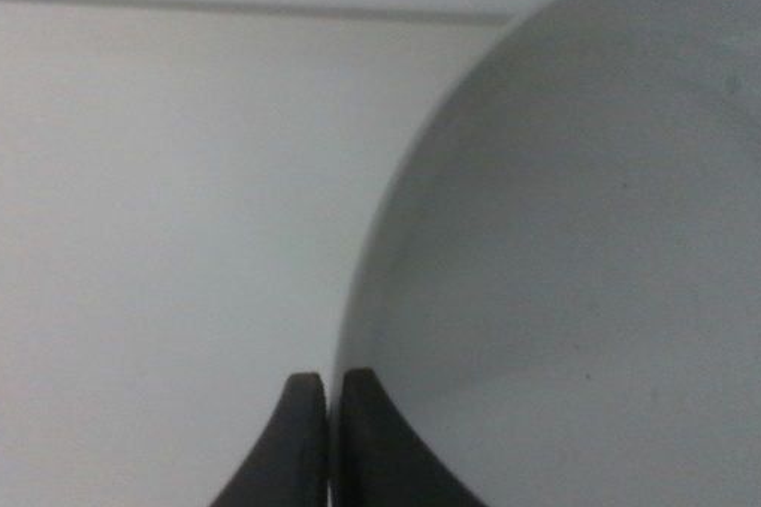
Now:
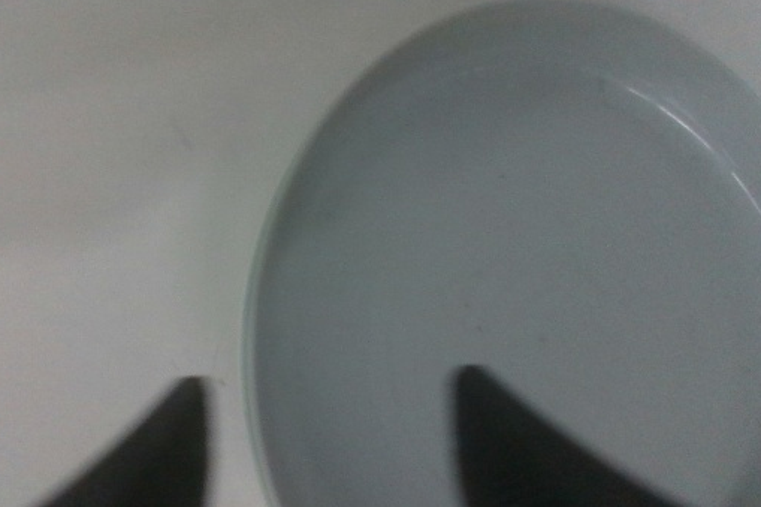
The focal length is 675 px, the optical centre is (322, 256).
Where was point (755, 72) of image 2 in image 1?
out of view
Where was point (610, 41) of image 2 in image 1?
out of view
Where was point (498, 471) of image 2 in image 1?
on the gripper
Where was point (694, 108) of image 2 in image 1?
out of view
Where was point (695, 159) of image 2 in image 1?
out of view
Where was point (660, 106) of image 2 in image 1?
out of view
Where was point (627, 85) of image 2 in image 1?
out of view
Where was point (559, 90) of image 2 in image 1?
out of view
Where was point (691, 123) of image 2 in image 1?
out of view
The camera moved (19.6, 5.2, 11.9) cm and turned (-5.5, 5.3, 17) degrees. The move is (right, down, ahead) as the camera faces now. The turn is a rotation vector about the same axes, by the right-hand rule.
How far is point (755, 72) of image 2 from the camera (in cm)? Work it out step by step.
In image 1: out of view, so can't triangulate
Depth by eye ≈ 23.6 cm
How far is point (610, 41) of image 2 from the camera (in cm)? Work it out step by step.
In image 1: out of view, so can't triangulate
Depth by eye ≈ 22.2 cm
